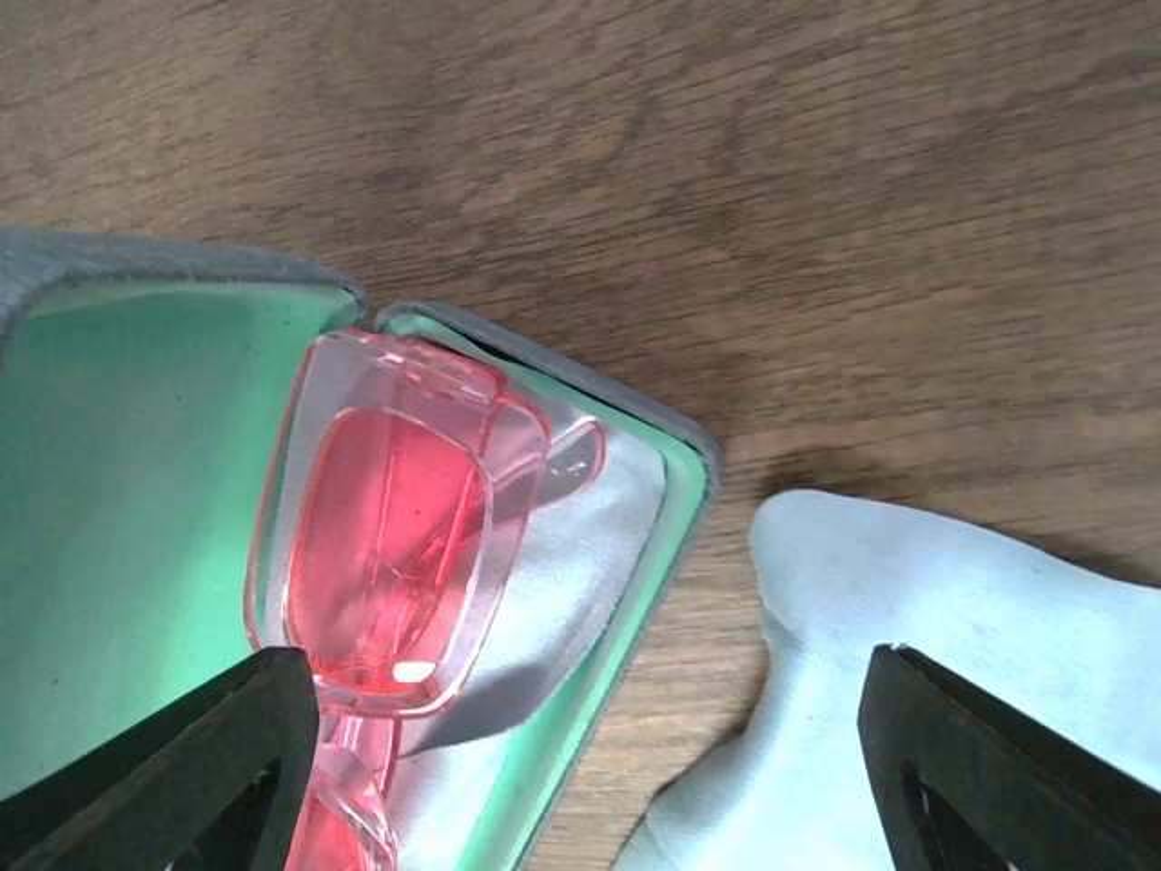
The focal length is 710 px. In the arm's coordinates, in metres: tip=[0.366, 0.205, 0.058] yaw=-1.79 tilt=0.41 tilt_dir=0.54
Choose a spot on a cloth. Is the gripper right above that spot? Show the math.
Cloth: pixel (1058, 639)
Going straight down, the gripper lands at: (635, 612)
Offset right in the picture ≈ 0.068 m
Offset up in the picture ≈ -0.003 m
Picture right, in the arm's axes = (cos(yaw), sin(yaw)) = (cos(-1.79), sin(-1.79)) = (-0.217, -0.976)
Picture up, in the arm's axes = (-sin(yaw), cos(yaw)) = (0.976, -0.217)
Move = offset right * picture right + offset up * picture up = 0.068 * (-0.217, -0.976) + (-0.003) * (0.976, -0.217) = (-0.018, -0.066) m
Goal = tip + move = (0.366, 0.205) + (-0.018, -0.066) = (0.348, 0.139) m
Length of the move = sqrt((-0.018)^2 + (-0.066)^2) = 0.068 m
Lined up (within 0.02 m)? 0.068 >= 0.02, so no
